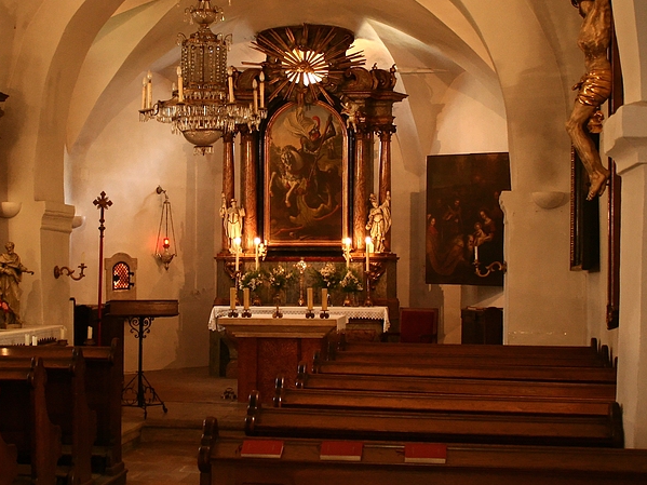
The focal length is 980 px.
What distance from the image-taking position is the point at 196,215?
15970mm

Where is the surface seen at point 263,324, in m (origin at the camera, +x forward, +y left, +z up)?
(10.22, 0.63, -0.86)

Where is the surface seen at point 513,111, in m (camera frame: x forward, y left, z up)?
(8.57, -1.65, 1.14)

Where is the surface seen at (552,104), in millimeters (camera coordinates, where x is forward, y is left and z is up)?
(8533, -1972, 1194)

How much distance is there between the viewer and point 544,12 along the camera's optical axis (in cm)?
841

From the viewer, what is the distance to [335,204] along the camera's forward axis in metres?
15.0

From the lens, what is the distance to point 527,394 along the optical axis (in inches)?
201

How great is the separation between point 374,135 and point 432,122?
127 centimetres

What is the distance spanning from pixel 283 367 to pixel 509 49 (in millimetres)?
4078

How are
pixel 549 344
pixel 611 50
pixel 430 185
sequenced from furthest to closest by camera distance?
pixel 430 185 → pixel 549 344 → pixel 611 50

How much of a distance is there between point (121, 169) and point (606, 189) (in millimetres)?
9608

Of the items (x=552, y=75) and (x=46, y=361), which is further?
(x=552, y=75)

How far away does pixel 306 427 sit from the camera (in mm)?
4480

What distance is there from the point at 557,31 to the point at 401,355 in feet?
10.9

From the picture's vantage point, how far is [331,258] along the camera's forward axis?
581 inches

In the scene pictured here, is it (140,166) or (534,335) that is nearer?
(534,335)

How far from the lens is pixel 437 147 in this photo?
51.6 ft

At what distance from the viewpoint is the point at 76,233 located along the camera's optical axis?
45.6 feet

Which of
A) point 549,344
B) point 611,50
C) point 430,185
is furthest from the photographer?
point 430,185

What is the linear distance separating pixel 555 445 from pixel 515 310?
4376mm

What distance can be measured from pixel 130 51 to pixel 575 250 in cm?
643

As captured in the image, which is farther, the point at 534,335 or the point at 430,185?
the point at 430,185

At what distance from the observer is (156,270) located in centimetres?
1527
